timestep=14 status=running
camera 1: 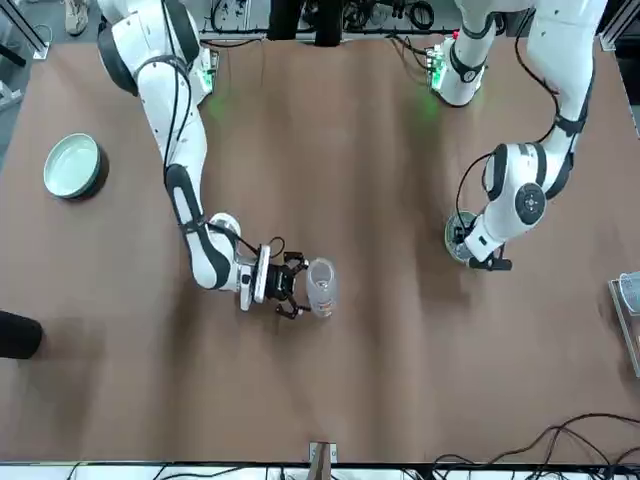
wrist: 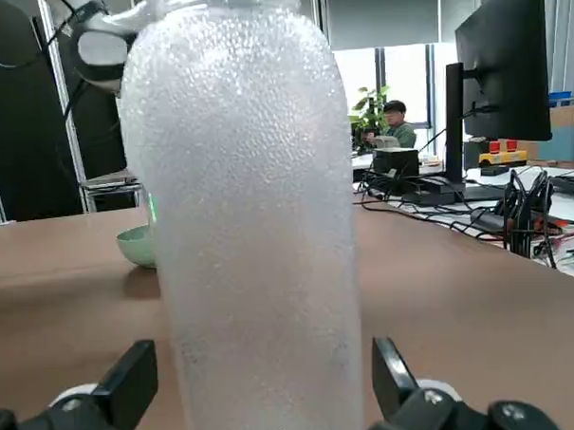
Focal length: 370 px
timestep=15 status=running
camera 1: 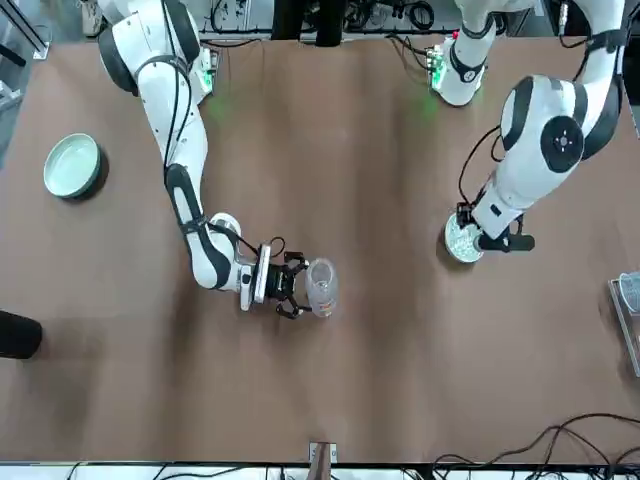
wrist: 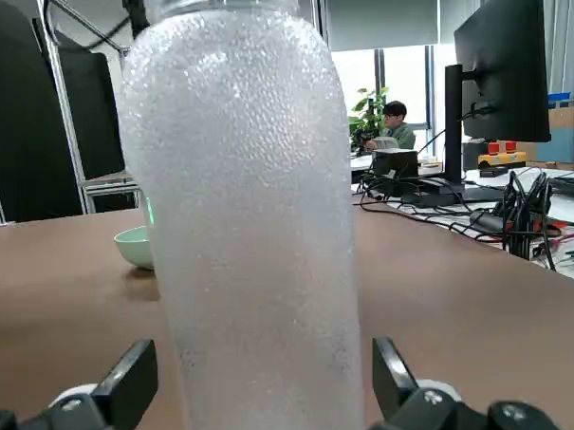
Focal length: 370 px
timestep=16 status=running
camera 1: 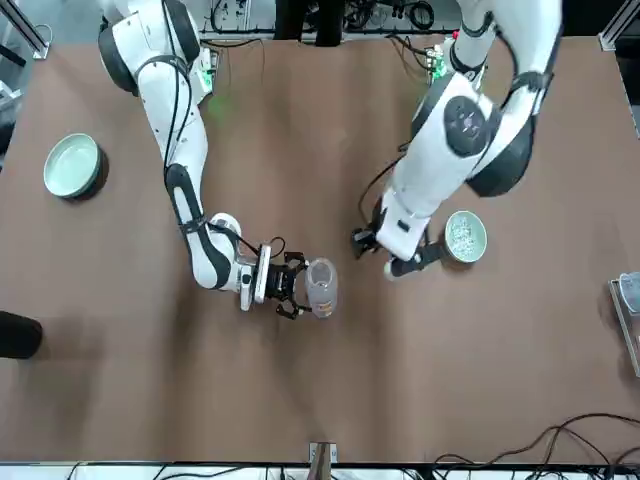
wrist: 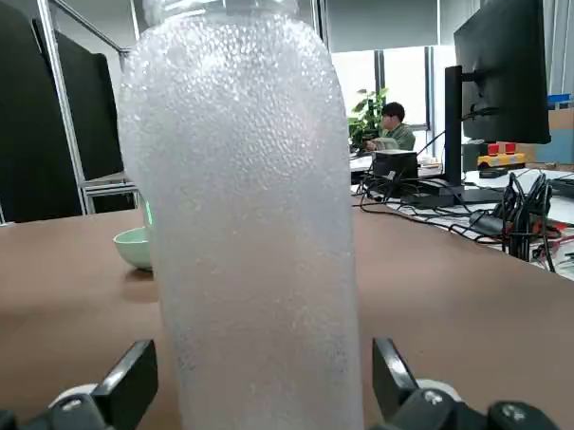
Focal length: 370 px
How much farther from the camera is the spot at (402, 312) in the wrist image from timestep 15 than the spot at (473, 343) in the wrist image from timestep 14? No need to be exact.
7 centimeters
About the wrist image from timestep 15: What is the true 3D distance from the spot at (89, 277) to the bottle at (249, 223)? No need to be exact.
57 centimeters
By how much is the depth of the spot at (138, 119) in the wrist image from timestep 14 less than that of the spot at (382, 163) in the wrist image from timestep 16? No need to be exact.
98 centimeters
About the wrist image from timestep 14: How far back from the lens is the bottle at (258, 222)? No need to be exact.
12 centimeters
